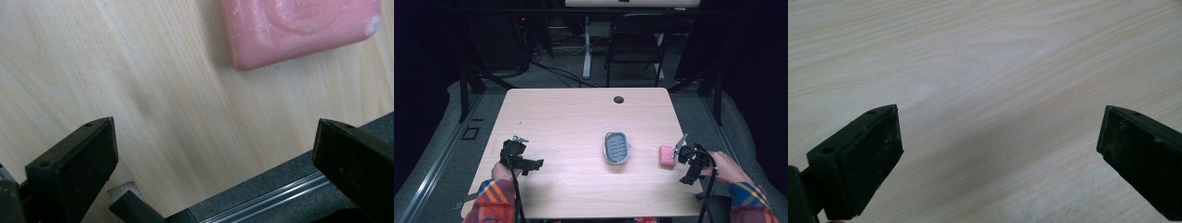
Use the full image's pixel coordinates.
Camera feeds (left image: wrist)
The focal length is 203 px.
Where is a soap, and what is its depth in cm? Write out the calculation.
Position in the image: (297, 29)
Opposite edges: (227, 35), (371, 35)
Size in the image = 371 − 227 = 144 px
Real size ≈ 7.4 cm
Distance = focal length × real size ÷ size in the image = 203 × 7.4 ÷ 144 = 10.4 cm
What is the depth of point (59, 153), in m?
0.06
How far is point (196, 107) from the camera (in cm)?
13.6
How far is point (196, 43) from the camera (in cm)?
12.6
